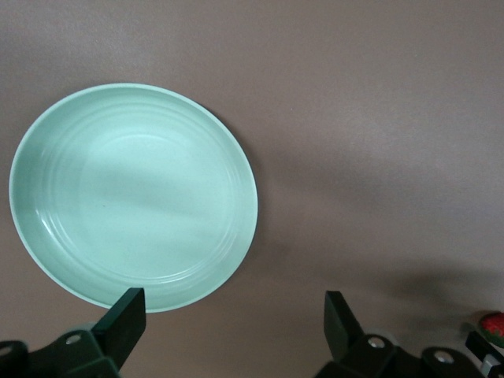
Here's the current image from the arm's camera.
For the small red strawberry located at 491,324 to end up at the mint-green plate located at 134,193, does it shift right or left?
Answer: Left
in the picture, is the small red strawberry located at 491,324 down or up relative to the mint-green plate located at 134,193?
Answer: Down
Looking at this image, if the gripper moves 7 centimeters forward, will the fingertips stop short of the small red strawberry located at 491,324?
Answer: Yes
